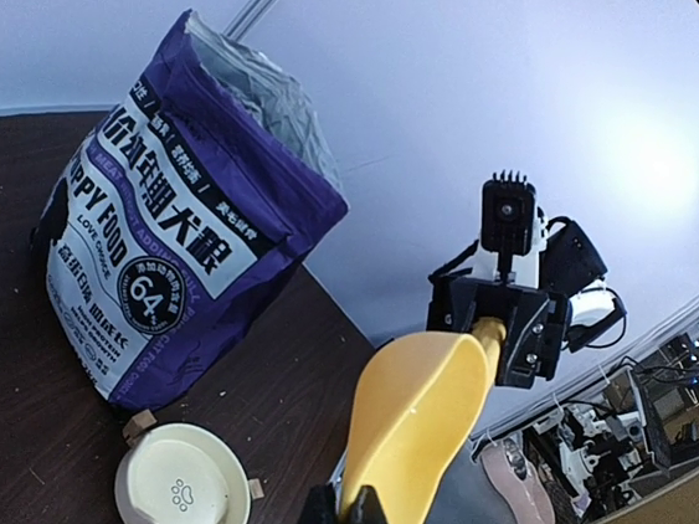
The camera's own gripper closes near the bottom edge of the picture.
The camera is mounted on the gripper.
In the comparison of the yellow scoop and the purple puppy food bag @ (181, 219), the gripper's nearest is the yellow scoop.
